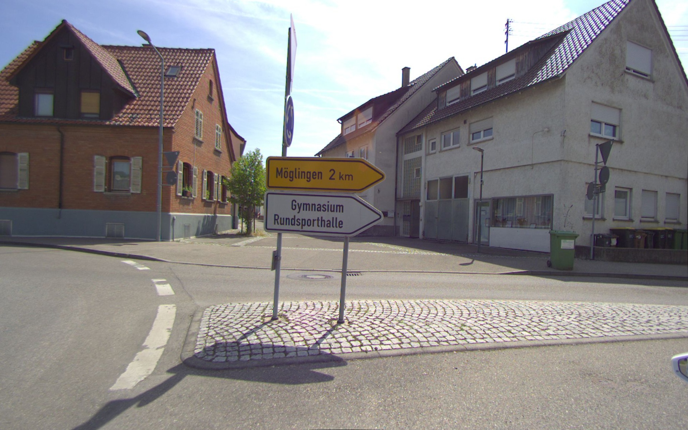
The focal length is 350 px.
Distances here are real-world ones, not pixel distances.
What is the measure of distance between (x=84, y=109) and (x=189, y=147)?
14.3 feet

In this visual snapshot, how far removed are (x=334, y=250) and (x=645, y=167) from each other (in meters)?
14.0

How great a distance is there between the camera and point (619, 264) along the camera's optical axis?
34.1 feet

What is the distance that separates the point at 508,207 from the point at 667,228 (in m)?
6.69

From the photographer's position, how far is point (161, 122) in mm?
14768

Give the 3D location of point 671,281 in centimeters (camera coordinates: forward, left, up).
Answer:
(854, -786, -149)

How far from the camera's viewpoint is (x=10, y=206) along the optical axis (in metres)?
15.0

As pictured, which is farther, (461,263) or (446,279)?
(461,263)

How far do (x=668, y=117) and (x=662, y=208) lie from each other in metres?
3.91

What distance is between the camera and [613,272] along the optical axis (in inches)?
380

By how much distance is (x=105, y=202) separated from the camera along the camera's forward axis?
49.7ft

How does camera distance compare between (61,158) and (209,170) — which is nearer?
(61,158)

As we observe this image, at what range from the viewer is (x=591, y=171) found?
14.1 metres

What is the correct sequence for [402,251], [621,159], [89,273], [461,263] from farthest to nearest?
1. [621,159]
2. [402,251]
3. [461,263]
4. [89,273]

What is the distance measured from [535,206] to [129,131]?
1724cm

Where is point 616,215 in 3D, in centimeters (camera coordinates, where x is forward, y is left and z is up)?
(1458, -1115, 7)

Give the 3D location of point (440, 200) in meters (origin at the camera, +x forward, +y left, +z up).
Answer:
(18.86, -5.02, 0.86)

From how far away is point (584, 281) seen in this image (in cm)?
804

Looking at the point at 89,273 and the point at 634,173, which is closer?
the point at 89,273

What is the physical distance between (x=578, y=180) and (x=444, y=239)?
6.36 m

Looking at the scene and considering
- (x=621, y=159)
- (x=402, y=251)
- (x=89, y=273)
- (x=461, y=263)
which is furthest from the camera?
(x=621, y=159)

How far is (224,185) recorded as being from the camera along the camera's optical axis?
19.9 m

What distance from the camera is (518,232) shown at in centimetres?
1441
